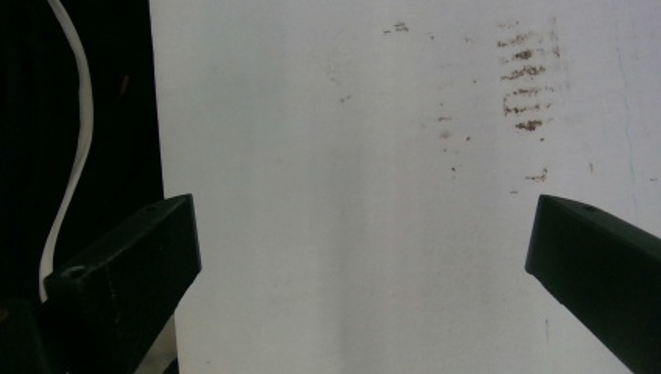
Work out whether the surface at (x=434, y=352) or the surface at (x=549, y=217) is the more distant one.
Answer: The surface at (x=434, y=352)
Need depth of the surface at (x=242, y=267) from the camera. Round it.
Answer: 9 in
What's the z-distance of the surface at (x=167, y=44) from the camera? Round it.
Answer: 9 in
